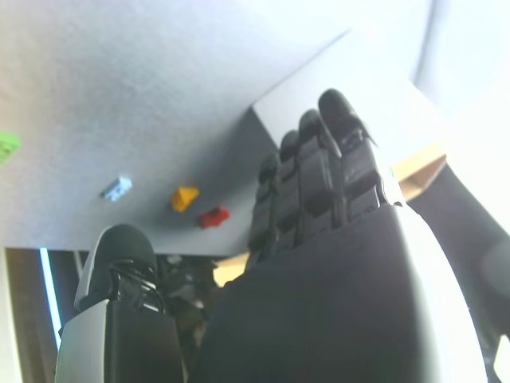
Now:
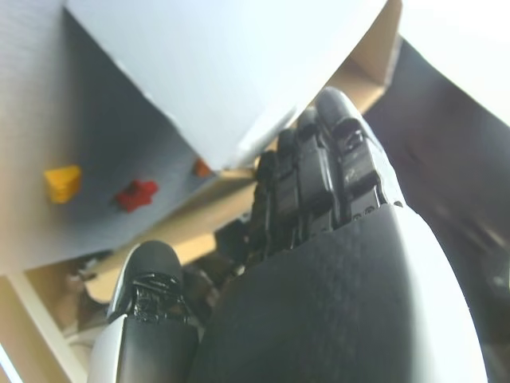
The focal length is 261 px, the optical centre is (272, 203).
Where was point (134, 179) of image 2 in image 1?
[217, 206]
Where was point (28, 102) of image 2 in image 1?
[202, 148]
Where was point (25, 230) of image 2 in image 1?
[141, 223]
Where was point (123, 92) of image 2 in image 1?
[248, 152]
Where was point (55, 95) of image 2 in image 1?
[216, 147]
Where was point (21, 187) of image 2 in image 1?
[161, 194]
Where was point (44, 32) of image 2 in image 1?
[233, 116]
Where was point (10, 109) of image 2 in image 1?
[192, 150]
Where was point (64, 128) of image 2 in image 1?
[208, 165]
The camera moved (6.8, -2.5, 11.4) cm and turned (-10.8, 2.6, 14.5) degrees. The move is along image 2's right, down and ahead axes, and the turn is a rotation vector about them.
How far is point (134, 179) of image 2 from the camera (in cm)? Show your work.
In image 1: (217, 206)
Lens distortion: small
Corrected for the turn = (217, 206) rotated by (10.8, -2.6, -14.5) degrees = (200, 172)
Shift in x = 200 − 134 = 66 px
Pixels from centre = 200 − 272 = -72 px
Depth = (focal length × move right − pixels from centre × move ahead) ÷ shift = (261 × 6.8 − (-72) × 11.4) ÷ 66 = (1774.8 − (-820.8)) ÷ 66 = 2595.6 ÷ 66 = 39.3 cm
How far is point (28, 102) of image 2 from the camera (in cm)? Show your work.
In image 1: (202, 148)
Lens distortion: too large to triangulate
Depth ≈ 20.8 cm
